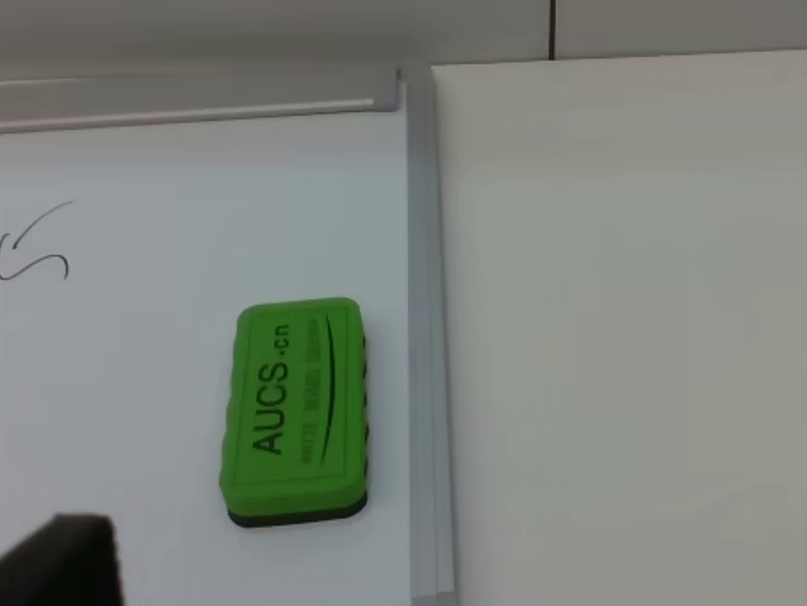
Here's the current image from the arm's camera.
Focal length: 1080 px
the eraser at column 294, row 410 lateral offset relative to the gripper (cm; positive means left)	+6.4
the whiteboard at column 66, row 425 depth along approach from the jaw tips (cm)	33.0
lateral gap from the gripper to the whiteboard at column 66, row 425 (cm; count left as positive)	+16.9
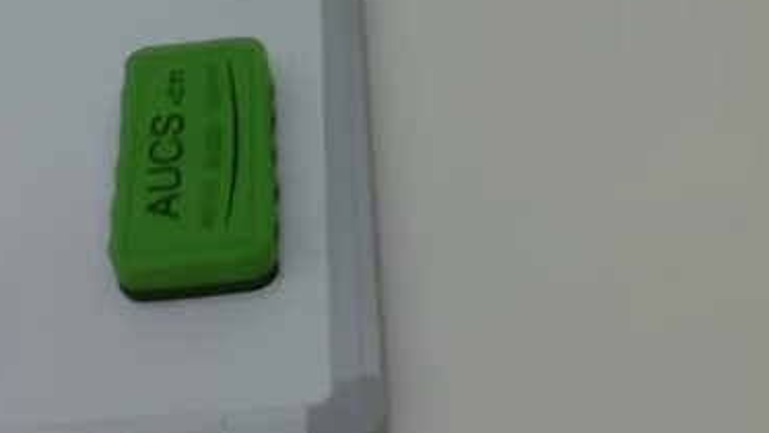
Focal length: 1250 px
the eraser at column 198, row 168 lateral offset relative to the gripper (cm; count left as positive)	+5.0
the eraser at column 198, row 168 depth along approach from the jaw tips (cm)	30.3
